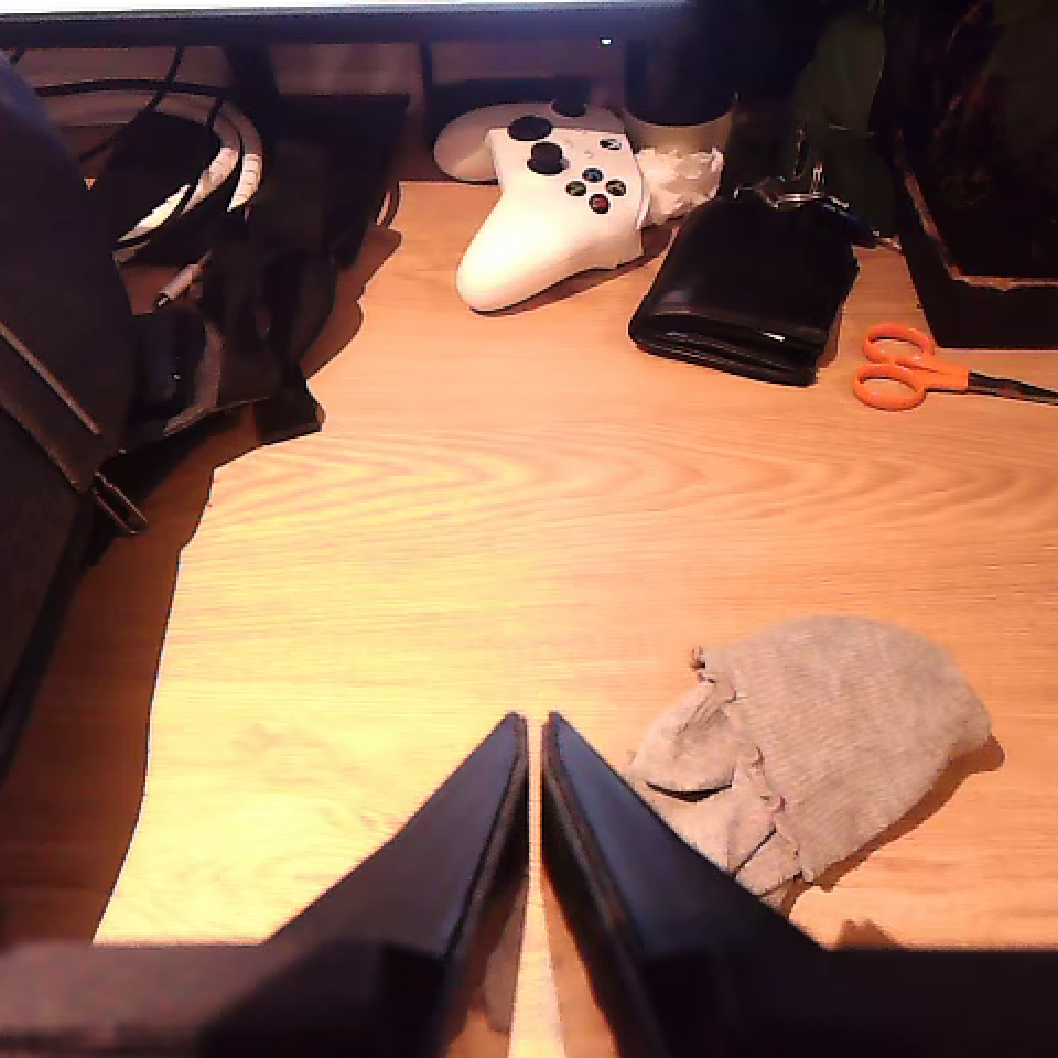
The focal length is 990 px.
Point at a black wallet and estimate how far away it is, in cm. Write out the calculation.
Position in the image: (746, 285)
Edge pixels: (670, 249), (842, 312)
Apparent span = √((842 − 670)² + (312 − 249)²) = 183 px
Physical span ≈ 8.9 cm
Distance from the camera = focal length × physical span / apparent span = 990 × 8.9 / 183 = 48.1 cm
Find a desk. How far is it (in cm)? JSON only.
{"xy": [457, 552], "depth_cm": 41.9}
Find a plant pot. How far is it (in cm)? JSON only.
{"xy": [1054, 245], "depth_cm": 44.9}
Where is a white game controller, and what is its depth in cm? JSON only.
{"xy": [560, 210], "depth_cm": 49.5}
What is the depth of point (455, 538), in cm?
42.4
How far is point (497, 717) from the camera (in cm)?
36.8
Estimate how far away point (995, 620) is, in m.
0.376
